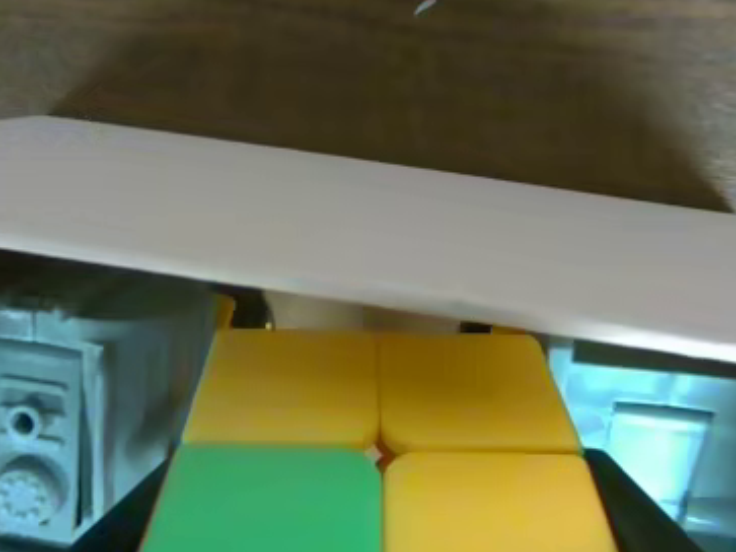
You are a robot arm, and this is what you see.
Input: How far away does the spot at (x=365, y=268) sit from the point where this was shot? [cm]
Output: 8.0 centimeters.
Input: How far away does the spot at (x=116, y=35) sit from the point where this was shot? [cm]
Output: 16.7 centimeters.
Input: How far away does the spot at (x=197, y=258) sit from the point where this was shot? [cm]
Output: 7.5 centimeters.
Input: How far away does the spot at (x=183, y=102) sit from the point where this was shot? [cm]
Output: 17.1 centimeters.
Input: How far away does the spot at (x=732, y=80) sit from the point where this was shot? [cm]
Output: 16.3 centimeters.
